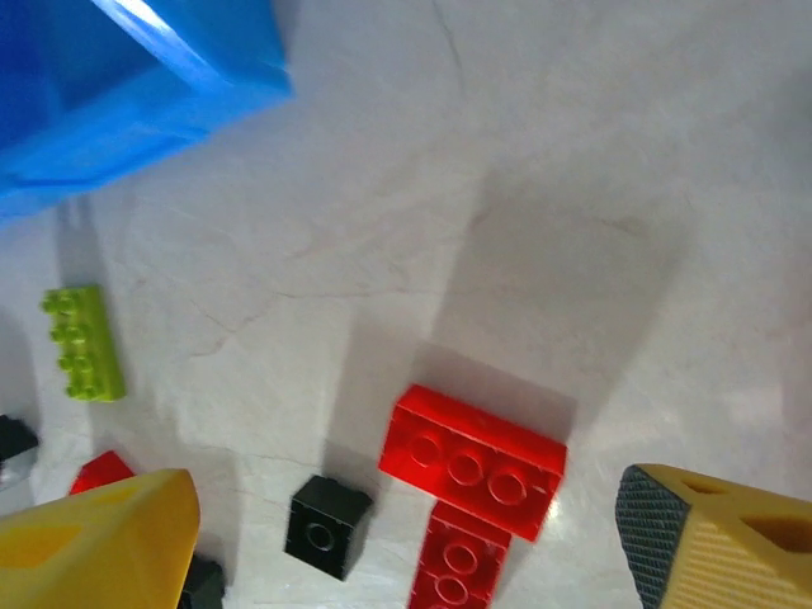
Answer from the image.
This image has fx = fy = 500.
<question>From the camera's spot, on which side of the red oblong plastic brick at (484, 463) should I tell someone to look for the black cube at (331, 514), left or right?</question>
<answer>left</answer>
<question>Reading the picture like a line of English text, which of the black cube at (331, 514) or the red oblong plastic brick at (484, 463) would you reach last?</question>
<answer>the red oblong plastic brick</answer>
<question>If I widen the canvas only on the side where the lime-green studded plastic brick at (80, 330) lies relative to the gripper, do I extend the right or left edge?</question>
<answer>left</answer>
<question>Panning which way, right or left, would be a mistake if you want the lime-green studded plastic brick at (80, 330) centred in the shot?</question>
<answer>right</answer>
